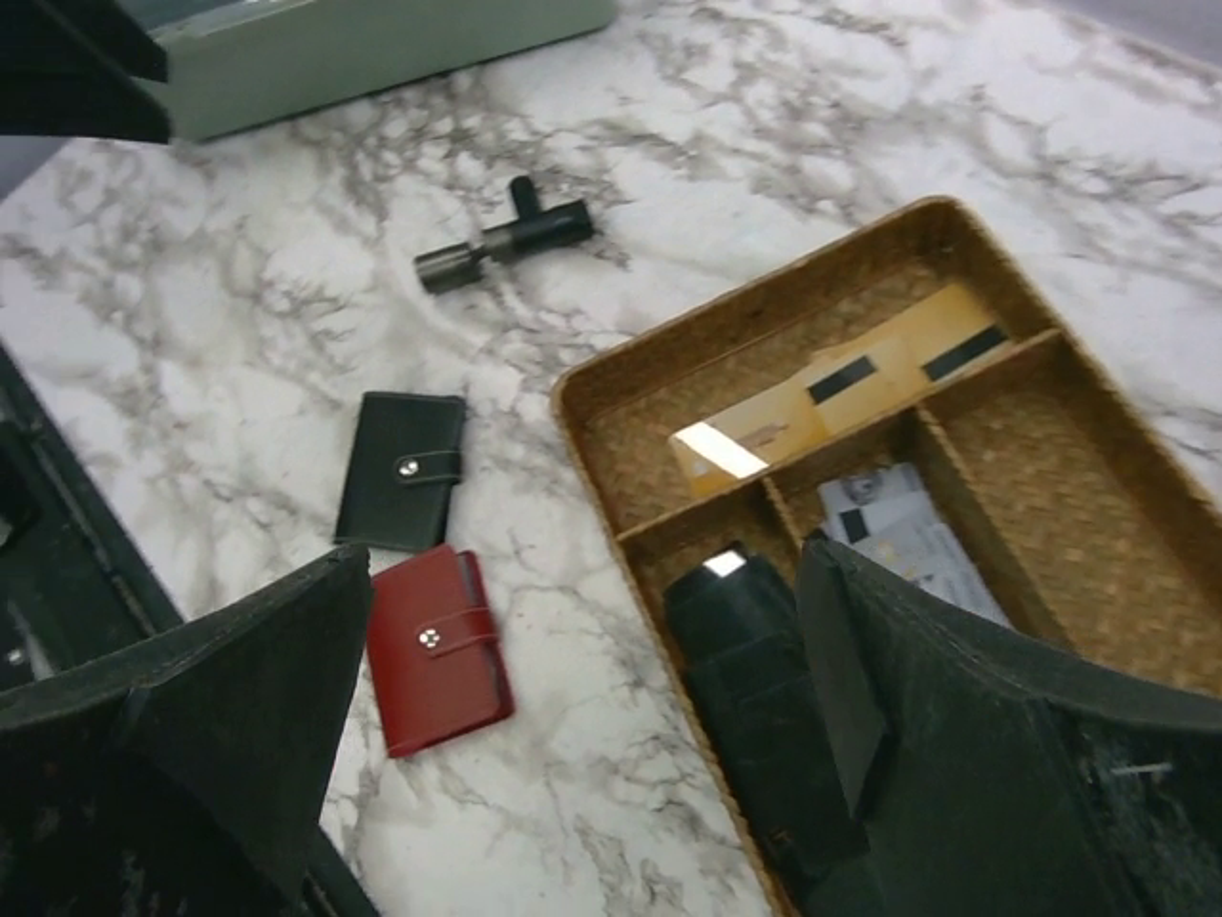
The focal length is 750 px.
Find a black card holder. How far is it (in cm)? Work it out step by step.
Location: (405, 467)
Edge pixels: (389, 546), (420, 397)
Size in pixels = √((420 − 389)² + (546 − 397)²) = 152 px
True size ≈ 9.9 cm
Depth = focal length × true size ÷ size in pixels = 750 × 9.9 ÷ 152 = 48.8 cm
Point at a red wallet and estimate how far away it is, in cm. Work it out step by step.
Location: (434, 640)
Edge pixels: (412, 560), (453, 737)
Size in pixels = √((453 − 412)² + (737 − 560)²) = 182 px
True size ≈ 10.5 cm
Depth = focal length × true size ÷ size in pixels = 750 × 10.5 ÷ 182 = 43.3 cm
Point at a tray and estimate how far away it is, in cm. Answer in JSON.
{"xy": [1089, 533], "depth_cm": 38.7}
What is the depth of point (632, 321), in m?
0.495
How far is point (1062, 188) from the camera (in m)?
0.459
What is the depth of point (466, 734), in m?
0.429
